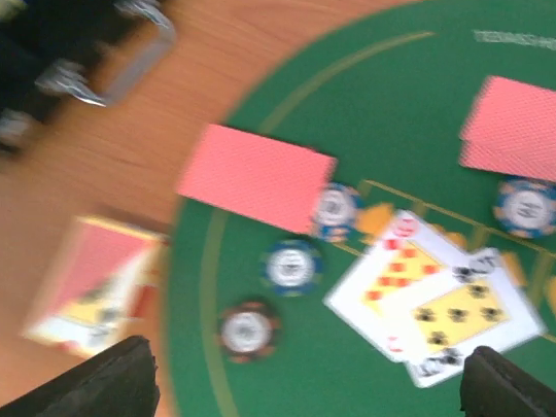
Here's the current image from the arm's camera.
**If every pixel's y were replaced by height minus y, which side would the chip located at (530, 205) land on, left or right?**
Right

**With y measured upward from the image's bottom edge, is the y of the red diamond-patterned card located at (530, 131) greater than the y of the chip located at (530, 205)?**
Yes

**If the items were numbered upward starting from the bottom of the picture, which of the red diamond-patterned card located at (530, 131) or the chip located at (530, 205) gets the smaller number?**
The chip

